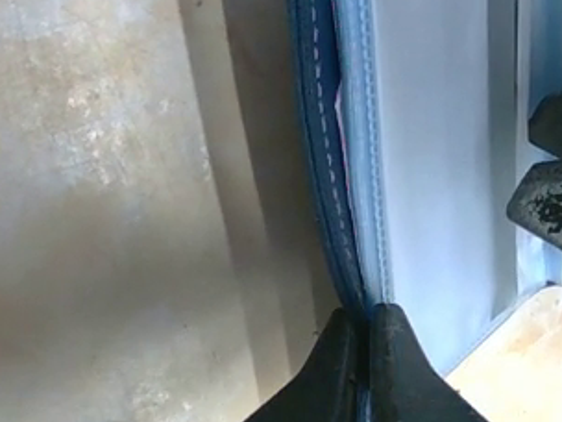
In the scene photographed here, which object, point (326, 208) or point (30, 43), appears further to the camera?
point (326, 208)

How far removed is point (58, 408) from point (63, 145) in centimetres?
4.3

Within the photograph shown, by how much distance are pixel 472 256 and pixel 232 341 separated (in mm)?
54

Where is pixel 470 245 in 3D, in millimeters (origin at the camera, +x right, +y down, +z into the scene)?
(40, 7, 164)

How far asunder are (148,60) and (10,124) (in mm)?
23

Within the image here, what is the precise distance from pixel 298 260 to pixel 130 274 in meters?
0.036

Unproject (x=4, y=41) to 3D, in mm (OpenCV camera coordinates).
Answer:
(-36, -22, 110)

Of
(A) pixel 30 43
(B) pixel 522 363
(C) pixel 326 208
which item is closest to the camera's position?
(A) pixel 30 43

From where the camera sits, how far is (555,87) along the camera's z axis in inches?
6.81

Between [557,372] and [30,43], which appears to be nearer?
[30,43]

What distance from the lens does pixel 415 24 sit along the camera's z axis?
0.446 ft

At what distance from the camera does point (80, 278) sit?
127 millimetres

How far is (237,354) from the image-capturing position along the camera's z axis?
153 mm

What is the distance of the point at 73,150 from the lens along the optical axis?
12.0 cm

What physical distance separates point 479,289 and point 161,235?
0.074 m

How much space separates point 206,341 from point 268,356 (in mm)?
16

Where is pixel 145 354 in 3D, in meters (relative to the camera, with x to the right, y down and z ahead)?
(-0.023, 0.024, 0.139)

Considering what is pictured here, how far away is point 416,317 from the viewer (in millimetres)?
156

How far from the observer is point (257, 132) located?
14.1 centimetres

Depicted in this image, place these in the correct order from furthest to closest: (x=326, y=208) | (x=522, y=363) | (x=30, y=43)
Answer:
(x=522, y=363), (x=326, y=208), (x=30, y=43)

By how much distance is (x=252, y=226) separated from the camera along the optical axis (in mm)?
146

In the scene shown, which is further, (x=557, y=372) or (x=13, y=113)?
(x=557, y=372)

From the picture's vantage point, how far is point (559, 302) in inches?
8.96
